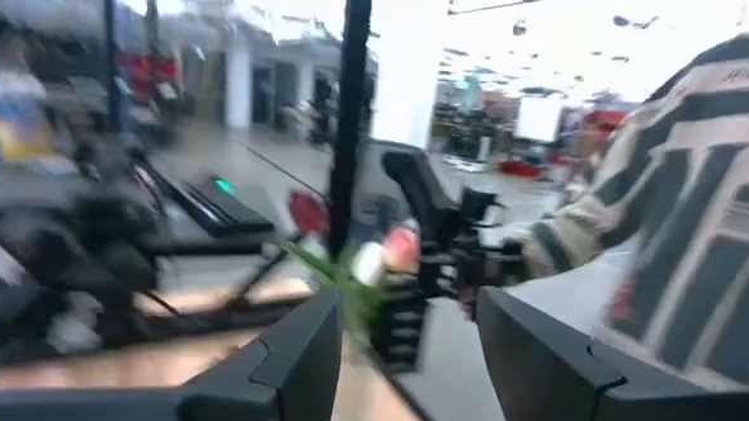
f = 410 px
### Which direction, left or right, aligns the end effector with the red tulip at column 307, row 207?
Left

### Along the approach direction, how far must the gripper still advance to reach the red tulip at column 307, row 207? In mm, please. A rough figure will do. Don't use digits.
Two hundred ninety-one millimetres

